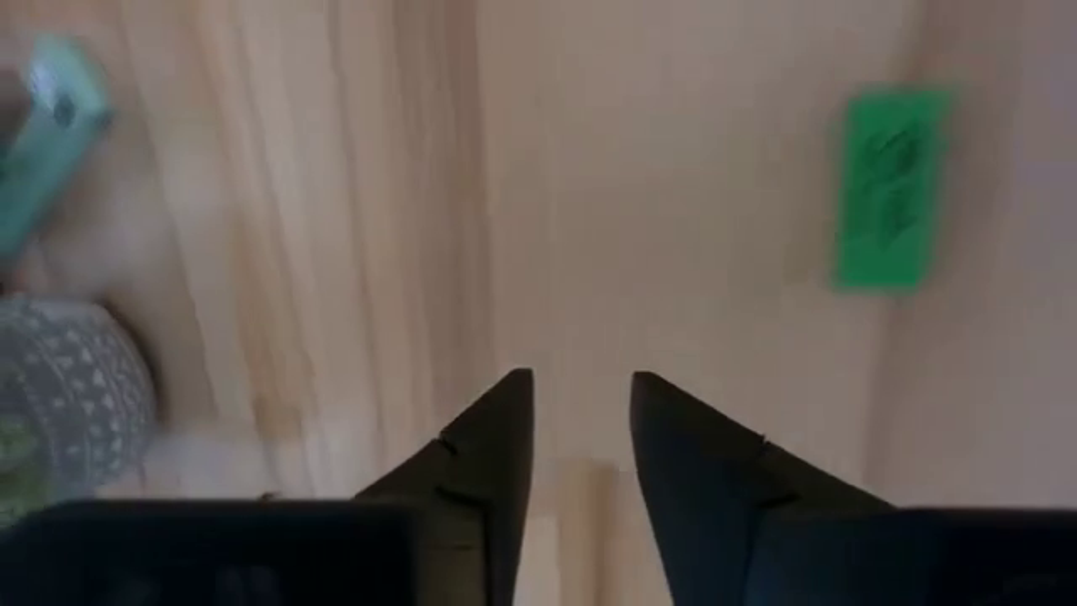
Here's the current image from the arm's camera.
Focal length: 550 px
What's the range from the camera to the green eraser at (889, 186), in metres? -> 0.135 m.
Longest side of the green eraser at (889, 186) — how long, in metres? -> 0.050 m.
Measure the straight-line distance from the table at (675, 201) to the green eraser at (889, 186). Give it in metres. -> 0.053 m.
